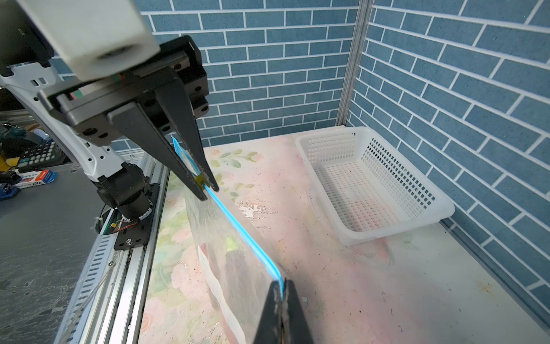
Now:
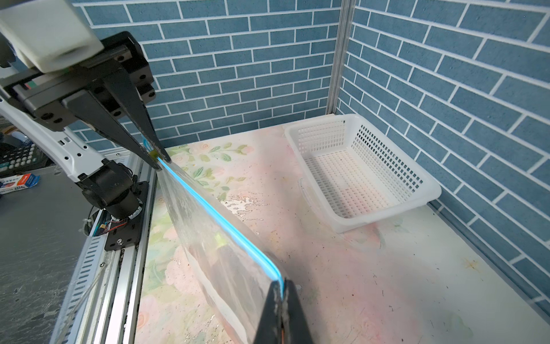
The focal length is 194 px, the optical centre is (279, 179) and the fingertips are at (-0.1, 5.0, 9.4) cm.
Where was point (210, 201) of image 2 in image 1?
[227, 205]
